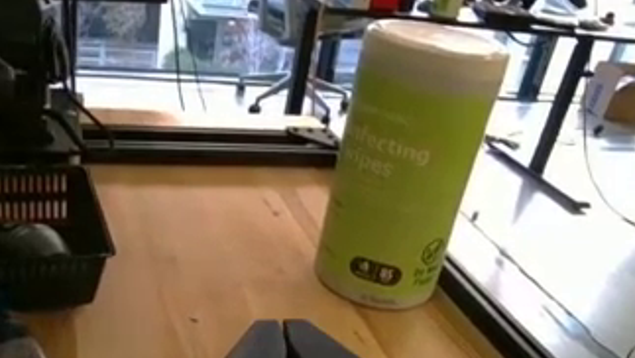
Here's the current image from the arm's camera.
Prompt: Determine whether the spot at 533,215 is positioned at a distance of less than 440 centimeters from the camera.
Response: yes

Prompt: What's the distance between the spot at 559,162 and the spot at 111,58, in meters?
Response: about 2.498 meters

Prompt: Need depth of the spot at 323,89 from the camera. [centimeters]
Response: about 356.5 centimeters

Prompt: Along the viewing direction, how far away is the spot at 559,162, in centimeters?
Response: about 366.5 centimeters

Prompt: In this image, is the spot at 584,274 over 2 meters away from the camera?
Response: yes

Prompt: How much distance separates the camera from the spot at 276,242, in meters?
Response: about 0.599 meters

